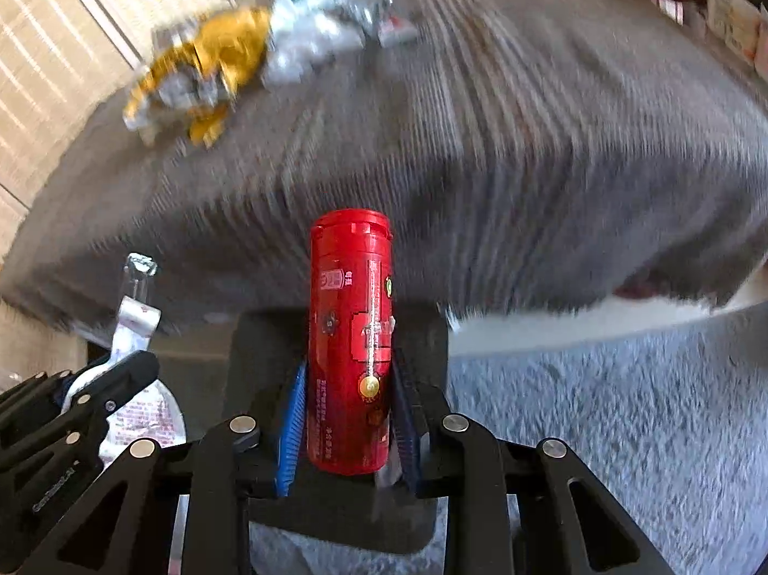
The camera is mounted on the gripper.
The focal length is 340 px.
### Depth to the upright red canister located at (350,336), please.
9.7 cm

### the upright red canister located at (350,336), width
2.7 cm

